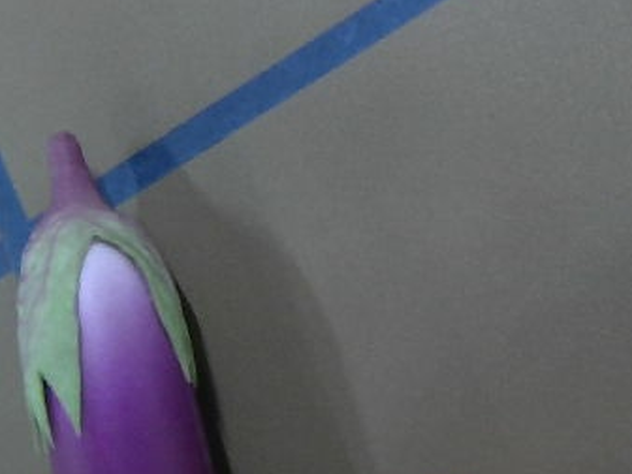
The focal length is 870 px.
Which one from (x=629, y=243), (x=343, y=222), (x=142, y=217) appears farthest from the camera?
(x=142, y=217)

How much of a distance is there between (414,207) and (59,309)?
86 millimetres

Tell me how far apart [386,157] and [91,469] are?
0.099 metres

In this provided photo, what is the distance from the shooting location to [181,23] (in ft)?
0.782

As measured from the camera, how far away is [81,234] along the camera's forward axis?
0.210 meters

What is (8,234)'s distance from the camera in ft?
0.829

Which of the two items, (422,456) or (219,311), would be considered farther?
(219,311)

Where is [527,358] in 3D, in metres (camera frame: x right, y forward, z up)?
(0.049, 0.198, -0.028)

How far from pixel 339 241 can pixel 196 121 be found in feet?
0.171

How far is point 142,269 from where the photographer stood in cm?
21.1

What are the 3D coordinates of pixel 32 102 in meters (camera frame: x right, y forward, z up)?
(-0.080, 0.254, 0.038)

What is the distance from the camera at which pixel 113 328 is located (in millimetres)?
203

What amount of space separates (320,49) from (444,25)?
0.107ft

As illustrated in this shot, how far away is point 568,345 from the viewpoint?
0.195 m

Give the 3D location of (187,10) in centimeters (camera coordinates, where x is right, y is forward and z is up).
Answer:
(-3.4, 23.8, 6.1)

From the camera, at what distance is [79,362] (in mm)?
201

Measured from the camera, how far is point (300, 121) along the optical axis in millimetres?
223

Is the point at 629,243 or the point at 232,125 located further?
the point at 232,125

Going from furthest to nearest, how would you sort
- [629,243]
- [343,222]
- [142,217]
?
[142,217], [343,222], [629,243]

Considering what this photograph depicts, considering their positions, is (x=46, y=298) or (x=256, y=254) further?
(x=256, y=254)

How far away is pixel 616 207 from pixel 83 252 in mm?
124

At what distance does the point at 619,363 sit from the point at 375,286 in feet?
0.198

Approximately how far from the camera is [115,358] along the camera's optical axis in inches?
7.93
